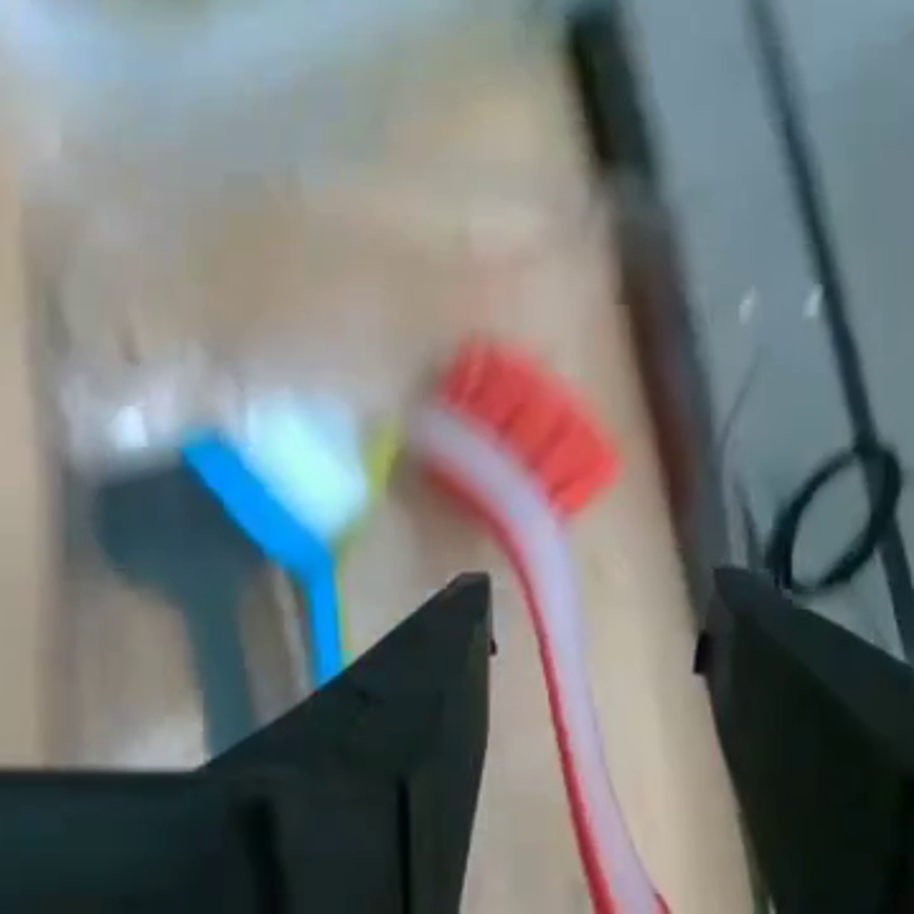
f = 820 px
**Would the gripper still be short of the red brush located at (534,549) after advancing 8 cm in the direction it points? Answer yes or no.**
yes

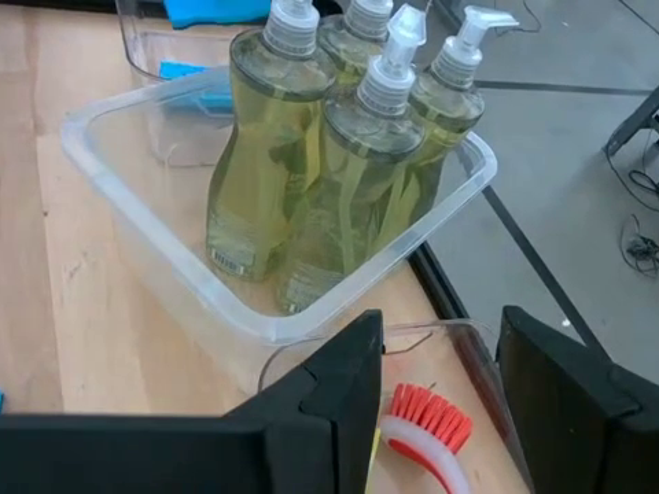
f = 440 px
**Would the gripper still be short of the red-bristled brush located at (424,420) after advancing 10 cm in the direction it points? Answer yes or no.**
yes

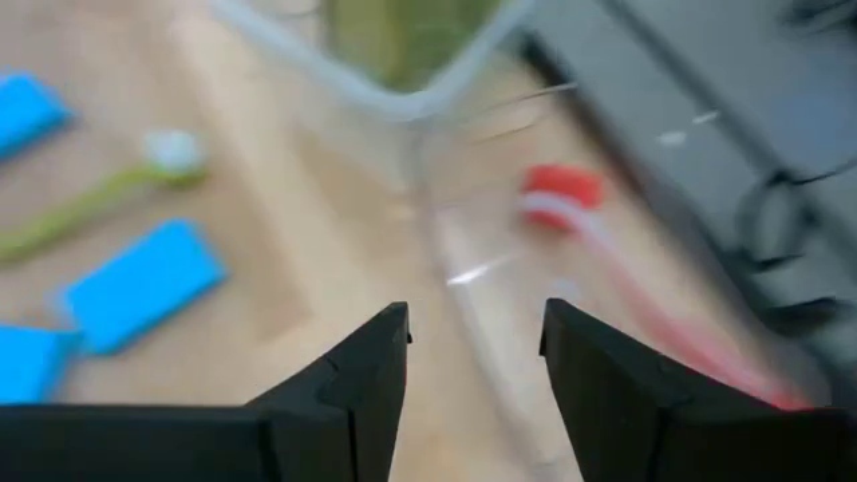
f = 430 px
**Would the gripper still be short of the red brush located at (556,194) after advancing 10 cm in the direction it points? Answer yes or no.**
yes

